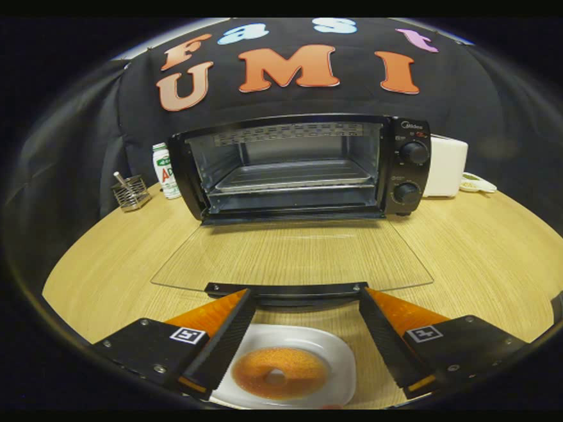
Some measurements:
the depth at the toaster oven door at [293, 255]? 27.6 cm.
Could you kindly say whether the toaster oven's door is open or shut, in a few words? It is open
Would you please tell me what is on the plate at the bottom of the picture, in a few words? A ring doughnut
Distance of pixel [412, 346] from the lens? 5.7 cm.
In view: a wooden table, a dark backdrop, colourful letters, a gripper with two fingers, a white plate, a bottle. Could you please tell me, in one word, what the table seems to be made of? Wood
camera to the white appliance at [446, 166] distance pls 31.8 cm.
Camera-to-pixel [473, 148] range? 56.3 cm.
